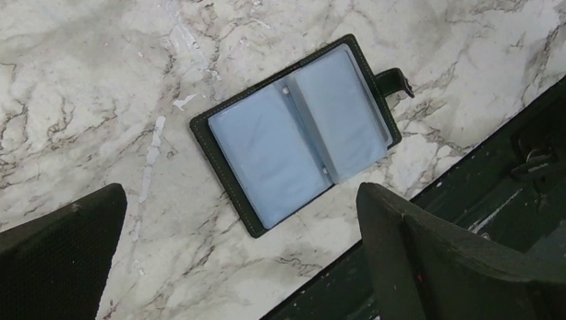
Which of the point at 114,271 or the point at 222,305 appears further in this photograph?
the point at 222,305

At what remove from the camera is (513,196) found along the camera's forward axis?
411 millimetres

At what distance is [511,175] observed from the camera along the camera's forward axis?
411 mm

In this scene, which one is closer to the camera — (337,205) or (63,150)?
(63,150)

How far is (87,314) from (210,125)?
0.18 metres

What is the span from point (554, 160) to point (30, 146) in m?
0.47

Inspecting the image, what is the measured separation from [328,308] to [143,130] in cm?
20.9

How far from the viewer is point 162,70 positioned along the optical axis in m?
0.28

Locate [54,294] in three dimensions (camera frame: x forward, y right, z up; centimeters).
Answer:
(9.5, -5.6, -3.3)

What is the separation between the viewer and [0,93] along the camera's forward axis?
0.24 metres

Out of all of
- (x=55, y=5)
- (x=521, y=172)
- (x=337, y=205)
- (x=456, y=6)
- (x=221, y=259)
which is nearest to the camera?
(x=55, y=5)

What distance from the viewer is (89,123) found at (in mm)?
264

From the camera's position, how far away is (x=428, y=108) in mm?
372

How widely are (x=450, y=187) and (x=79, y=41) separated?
13.28 inches

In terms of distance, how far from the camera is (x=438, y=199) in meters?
0.38

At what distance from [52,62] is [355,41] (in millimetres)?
232

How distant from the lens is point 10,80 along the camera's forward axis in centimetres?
24.5

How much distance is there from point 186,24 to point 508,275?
0.27 m

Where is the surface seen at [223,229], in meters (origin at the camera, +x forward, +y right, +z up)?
(0.304, -0.045, -0.052)

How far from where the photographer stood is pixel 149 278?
285 mm

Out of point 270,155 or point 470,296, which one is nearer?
point 470,296

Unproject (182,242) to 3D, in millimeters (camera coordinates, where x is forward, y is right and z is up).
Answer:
(293, -74, -61)

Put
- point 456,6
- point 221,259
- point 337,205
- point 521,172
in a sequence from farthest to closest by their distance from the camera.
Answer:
point 521,172 > point 456,6 > point 337,205 > point 221,259
